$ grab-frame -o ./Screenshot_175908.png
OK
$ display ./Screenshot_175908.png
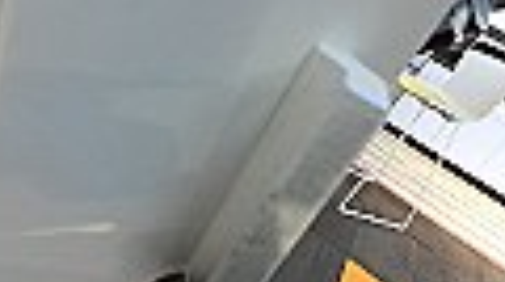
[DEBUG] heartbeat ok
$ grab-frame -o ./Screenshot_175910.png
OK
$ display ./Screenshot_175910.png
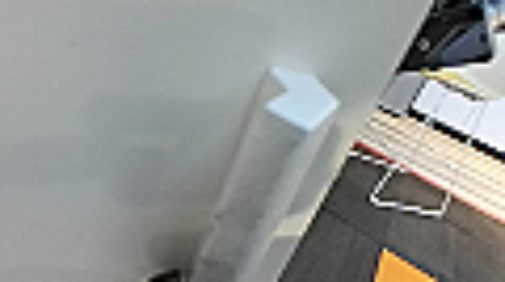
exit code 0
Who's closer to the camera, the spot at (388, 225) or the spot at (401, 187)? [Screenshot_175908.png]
the spot at (388, 225)
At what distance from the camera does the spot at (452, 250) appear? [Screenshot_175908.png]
2.57 meters
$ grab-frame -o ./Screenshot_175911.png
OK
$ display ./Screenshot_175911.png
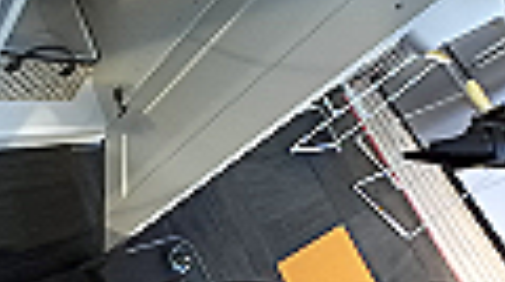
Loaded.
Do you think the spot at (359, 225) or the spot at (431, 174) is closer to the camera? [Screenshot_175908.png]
the spot at (359, 225)
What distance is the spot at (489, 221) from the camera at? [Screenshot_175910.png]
2.64 meters
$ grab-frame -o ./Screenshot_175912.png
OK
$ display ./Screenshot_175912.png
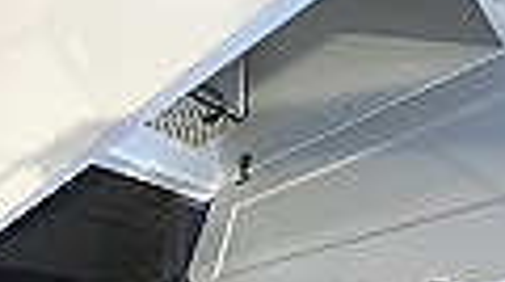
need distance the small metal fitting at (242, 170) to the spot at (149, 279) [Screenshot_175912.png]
0.35 meters
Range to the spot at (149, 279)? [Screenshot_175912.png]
0.87 meters
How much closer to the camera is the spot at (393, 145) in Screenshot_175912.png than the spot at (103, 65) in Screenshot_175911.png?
0.43 meters
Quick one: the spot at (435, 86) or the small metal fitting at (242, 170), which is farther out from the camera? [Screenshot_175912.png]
the small metal fitting at (242, 170)
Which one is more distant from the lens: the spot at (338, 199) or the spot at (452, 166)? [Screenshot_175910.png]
the spot at (452, 166)
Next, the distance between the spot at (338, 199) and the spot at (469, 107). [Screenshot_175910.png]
2.38 meters
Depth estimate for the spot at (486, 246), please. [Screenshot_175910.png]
2.33 meters
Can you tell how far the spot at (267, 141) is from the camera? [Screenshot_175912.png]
0.99 meters
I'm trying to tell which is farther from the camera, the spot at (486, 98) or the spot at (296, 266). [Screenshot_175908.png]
the spot at (486, 98)
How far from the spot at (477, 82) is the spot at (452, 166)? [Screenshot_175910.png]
1.35 meters
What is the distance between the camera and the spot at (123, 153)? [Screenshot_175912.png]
0.86 meters
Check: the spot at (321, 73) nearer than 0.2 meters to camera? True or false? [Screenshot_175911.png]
false
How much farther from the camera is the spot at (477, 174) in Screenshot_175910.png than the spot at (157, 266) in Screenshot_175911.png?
2.44 meters
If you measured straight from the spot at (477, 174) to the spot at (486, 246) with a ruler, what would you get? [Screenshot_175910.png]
1.08 meters
